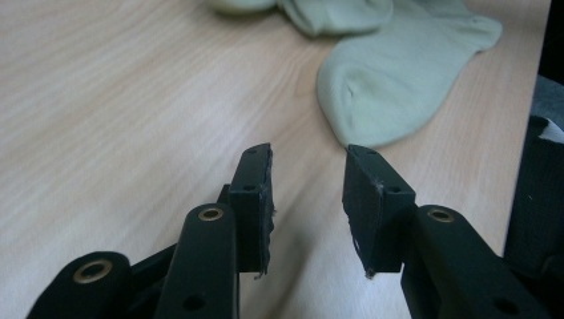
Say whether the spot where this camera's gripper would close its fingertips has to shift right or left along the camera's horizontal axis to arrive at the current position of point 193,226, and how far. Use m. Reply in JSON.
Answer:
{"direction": "left", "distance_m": 0.030}

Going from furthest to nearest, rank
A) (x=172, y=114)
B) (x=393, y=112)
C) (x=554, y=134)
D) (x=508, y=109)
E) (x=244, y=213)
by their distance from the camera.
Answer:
(x=554, y=134) → (x=508, y=109) → (x=393, y=112) → (x=172, y=114) → (x=244, y=213)

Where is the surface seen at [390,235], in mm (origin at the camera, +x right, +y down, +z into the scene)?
(28, 20, 75)

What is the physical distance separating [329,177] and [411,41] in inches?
5.44

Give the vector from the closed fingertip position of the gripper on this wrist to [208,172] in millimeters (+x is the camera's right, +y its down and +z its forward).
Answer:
(-44, -2, 20)

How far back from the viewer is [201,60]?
17.1 cm

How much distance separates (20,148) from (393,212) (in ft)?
0.51

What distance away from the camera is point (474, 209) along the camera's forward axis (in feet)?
0.47

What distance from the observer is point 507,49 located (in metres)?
0.23

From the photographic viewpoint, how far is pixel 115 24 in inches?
6.94

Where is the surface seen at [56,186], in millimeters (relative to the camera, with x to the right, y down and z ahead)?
(-95, 11, 121)

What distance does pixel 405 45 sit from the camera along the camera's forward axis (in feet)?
0.68

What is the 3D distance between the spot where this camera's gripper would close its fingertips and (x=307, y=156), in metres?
0.04

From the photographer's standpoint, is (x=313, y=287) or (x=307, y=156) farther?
(x=307, y=156)

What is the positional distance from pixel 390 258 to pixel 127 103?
0.461ft

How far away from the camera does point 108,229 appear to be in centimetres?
11.5

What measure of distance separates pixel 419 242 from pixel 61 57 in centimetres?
19.2

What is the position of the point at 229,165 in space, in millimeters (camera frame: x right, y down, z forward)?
(-25, 3, 138)

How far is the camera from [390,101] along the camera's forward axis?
0.17 meters

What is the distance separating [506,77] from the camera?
0.21 meters

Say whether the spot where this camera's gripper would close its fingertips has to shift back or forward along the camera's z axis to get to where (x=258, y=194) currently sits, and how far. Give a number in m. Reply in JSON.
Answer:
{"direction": "back", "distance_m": 0.041}

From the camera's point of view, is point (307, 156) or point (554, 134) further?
point (554, 134)

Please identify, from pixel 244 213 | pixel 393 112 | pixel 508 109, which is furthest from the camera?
pixel 508 109

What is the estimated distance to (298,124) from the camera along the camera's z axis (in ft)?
0.51

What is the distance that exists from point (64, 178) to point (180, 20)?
0.397ft

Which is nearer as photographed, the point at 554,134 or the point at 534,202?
the point at 534,202

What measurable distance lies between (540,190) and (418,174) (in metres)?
0.12
